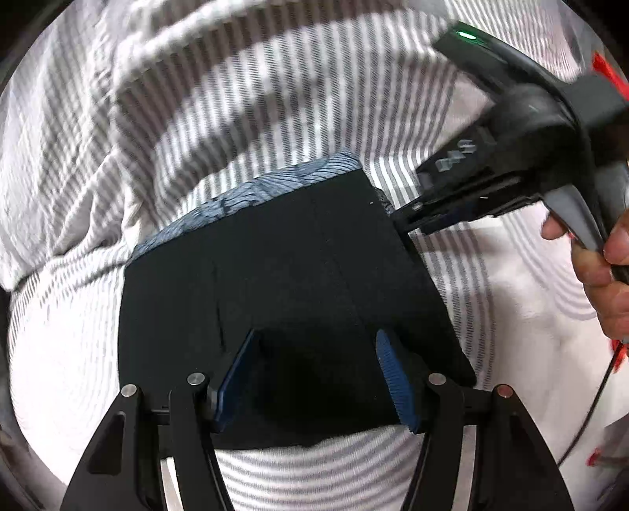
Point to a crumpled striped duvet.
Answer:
(98, 98)

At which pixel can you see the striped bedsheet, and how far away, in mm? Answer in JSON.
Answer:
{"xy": [197, 118], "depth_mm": 188}

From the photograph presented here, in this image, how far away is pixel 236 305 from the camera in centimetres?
13.9

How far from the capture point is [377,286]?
128mm

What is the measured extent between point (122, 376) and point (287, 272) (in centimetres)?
18.1

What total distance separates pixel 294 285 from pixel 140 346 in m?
0.146

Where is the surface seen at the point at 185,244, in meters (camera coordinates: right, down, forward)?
(-0.109, -0.019, 0.179)

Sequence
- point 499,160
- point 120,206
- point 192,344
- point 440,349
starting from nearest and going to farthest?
1. point 499,160
2. point 440,349
3. point 192,344
4. point 120,206

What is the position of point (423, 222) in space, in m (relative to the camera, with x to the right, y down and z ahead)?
(0.070, -0.030, 0.148)

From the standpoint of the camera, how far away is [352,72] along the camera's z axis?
0.178 meters

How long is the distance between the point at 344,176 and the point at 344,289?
0.086m

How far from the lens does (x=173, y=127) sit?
0.191 meters

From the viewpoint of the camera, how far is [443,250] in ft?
0.726

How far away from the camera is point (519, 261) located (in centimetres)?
21.2

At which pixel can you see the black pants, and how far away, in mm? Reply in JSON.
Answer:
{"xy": [283, 283], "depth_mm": 139}

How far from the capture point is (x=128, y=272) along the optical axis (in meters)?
0.190

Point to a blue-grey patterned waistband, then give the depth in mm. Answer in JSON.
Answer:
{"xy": [252, 193], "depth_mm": 178}

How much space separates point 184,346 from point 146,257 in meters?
0.105

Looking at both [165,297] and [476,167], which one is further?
[165,297]

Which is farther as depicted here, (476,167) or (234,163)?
(234,163)

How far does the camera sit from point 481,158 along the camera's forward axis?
0.228 ft
